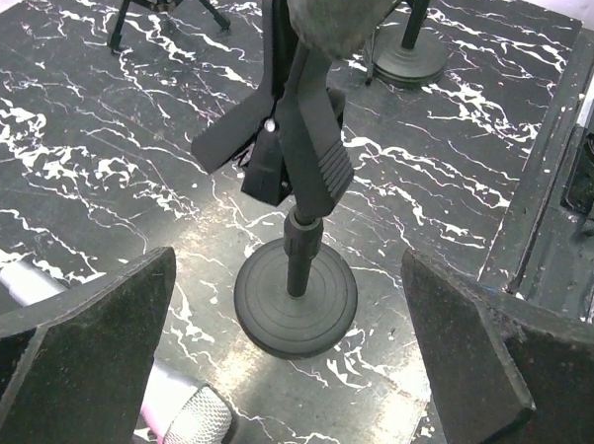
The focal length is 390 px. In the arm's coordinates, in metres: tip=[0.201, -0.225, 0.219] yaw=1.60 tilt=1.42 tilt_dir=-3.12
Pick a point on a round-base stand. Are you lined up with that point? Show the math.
Round-base stand: at (293, 328)
Spot straight below the gripper: (288, 257)
Error right in the image ≈ 0.010 m
Error up in the image ≈ 0.023 m, after correcting for the viewing angle (in raw pixels, the point is below the landing spot)
Image right, in the arm's axes = (cos(yaw), sin(yaw)) = (cos(1.60), sin(1.60)) = (-0.029, 1.000)
Image up, in the arm's axes = (-sin(yaw), cos(yaw)) = (-1.000, -0.029)
Move = error right × image right + error up × image up = 0.010 × (-0.029, 1.000) + 0.023 × (-1.000, -0.029) = (-0.023, 0.009) m
Target = tip + move = (0.201, -0.225) + (-0.023, 0.009) = (0.178, -0.216) m
Length of the move = √((-0.023)² + 0.009²) = 0.025 m
Lined up (within 0.02 m)? 0.025 ≥ 0.02, so no
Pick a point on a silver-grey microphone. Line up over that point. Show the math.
Silver-grey microphone: at (183, 411)
Spot straight below the gripper: (288, 257)
Error right in the image ≈ -0.066 m
Error up in the image ≈ -0.044 m
Image right, in the arm's axes = (cos(yaw), sin(yaw)) = (cos(1.60), sin(1.60)) = (-0.029, 1.000)
Image up, in the arm's axes = (-sin(yaw), cos(yaw)) = (-1.000, -0.029)
Move = error right × image right + error up × image up = -0.066 × (-0.029, 1.000) + (-0.044) × (-1.000, -0.029) = (0.046, -0.065) m
Target = tip + move = (0.201, -0.225) + (0.046, -0.065) = (0.247, -0.290) m
Length of the move = √(0.046² + (-0.065)²) = 0.080 m
Lined up before moving (within 0.02 m)? 0.080 ≥ 0.02, so no
